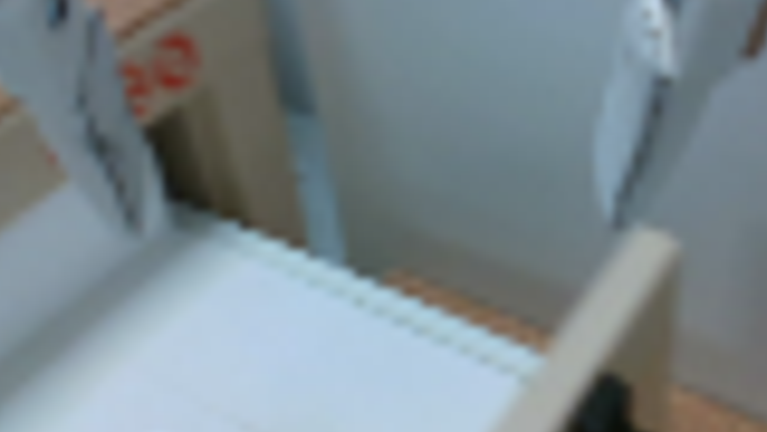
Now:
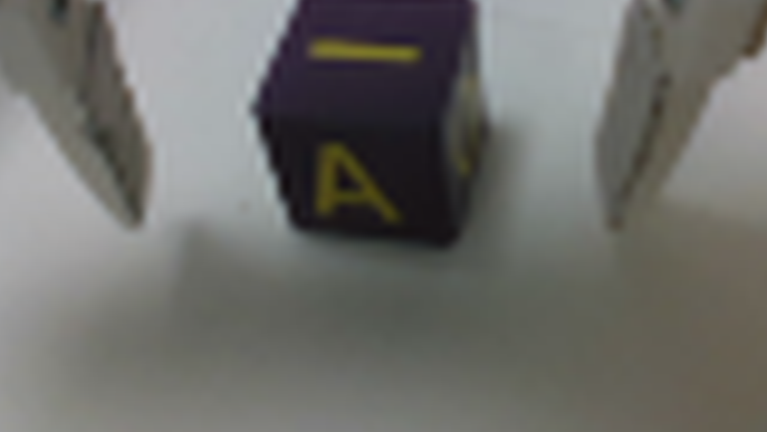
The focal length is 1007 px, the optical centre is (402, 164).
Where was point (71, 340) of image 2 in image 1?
out of view
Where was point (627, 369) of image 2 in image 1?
out of view
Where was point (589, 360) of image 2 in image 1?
out of view
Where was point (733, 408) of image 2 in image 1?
out of view
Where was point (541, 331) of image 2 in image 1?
out of view
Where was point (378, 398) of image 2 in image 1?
out of view
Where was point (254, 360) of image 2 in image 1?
out of view
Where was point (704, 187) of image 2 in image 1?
out of view
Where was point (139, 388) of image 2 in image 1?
out of view
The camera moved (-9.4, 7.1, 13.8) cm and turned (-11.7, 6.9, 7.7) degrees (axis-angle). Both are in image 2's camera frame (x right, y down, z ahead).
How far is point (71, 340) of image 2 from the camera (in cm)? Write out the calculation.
Match in image 1: out of view, so can't triangulate
Estimated depth ≈ 18.8 cm
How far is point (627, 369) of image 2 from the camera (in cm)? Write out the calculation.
Match in image 1: out of view, so can't triangulate
Estimated depth ≈ 17.3 cm
